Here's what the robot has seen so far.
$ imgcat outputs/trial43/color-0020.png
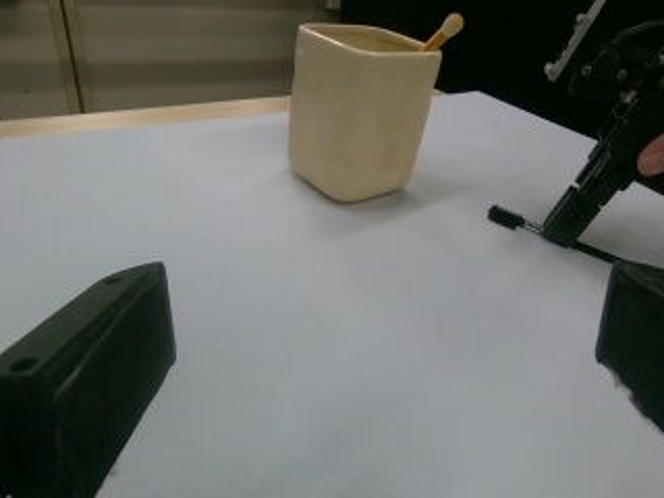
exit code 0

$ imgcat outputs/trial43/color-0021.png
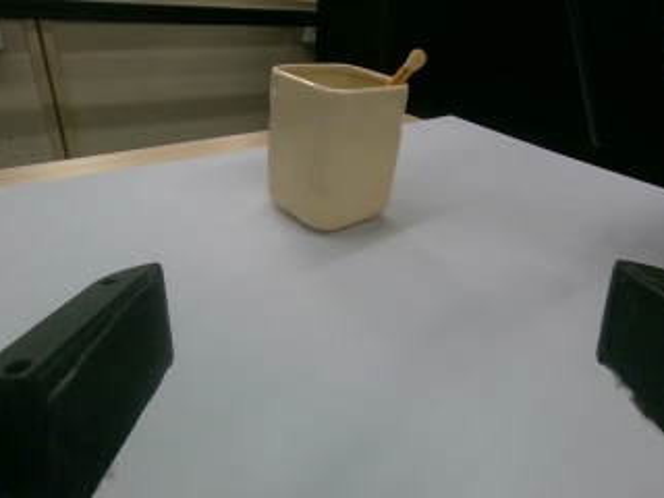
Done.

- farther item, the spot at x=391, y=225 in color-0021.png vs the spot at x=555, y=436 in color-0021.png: the spot at x=391, y=225 in color-0021.png
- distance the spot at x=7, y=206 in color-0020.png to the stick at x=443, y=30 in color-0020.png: 30 cm
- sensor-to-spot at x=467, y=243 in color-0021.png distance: 36 cm
